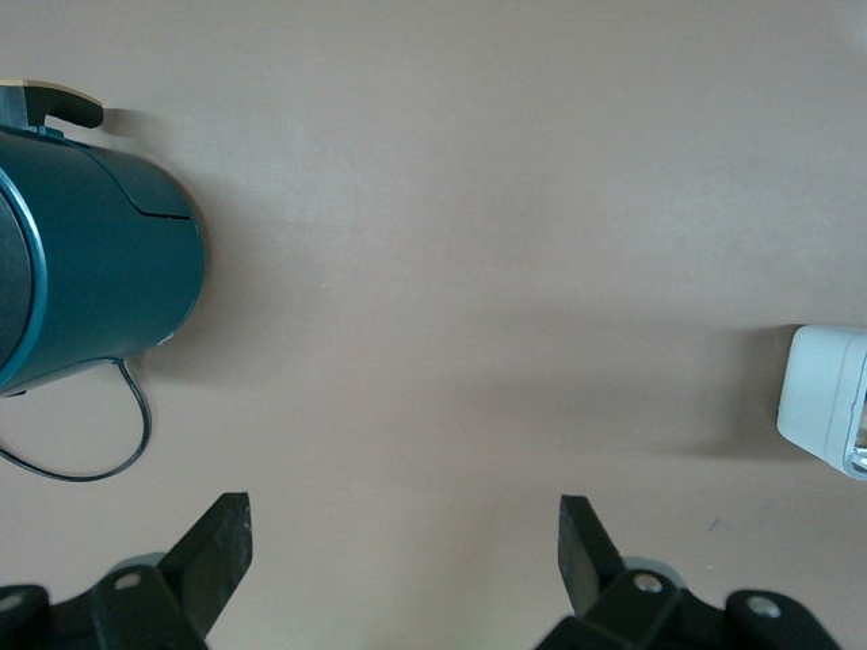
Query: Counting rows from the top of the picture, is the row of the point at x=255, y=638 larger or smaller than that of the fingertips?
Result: larger
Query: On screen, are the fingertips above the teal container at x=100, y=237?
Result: no
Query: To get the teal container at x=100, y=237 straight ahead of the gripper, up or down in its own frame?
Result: up
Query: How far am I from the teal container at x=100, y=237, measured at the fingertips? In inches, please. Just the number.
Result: 15.6
